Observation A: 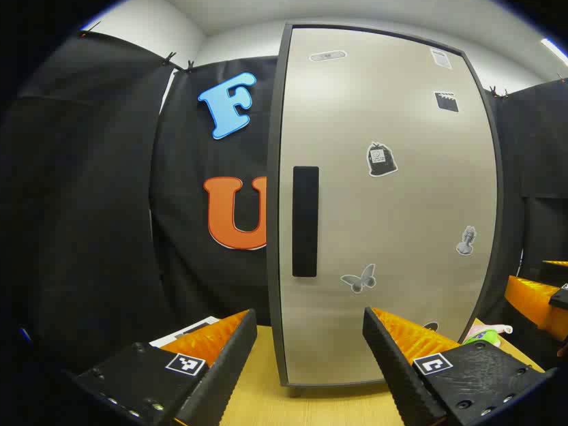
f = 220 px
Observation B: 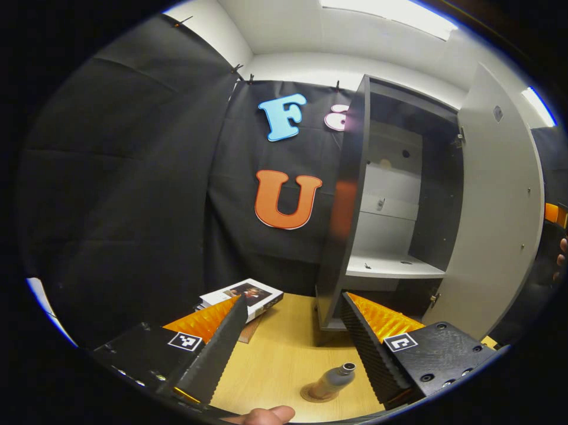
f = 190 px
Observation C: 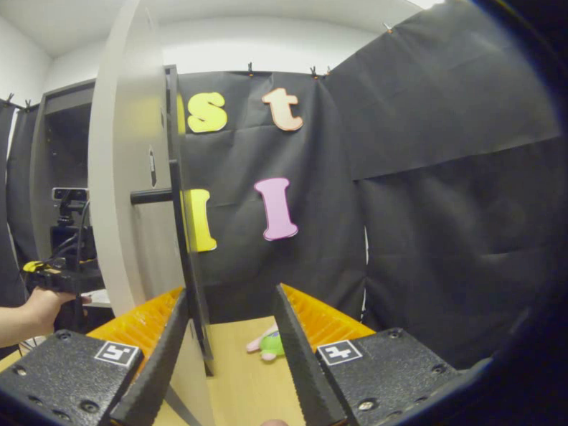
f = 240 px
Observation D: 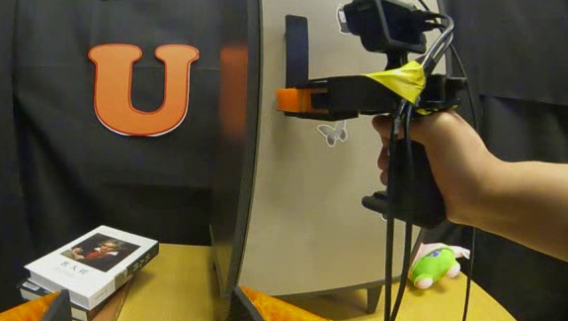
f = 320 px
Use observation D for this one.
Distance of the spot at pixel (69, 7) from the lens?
64.8 centimetres.
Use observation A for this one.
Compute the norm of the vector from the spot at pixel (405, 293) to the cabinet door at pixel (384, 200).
15.4 centimetres.
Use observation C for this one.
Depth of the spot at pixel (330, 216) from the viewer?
109.9 centimetres.
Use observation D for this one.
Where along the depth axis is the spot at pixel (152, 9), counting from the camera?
74.4 centimetres.
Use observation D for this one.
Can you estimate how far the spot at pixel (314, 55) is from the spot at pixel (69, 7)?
74.5 centimetres.
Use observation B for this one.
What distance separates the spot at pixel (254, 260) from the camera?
84.9 centimetres.
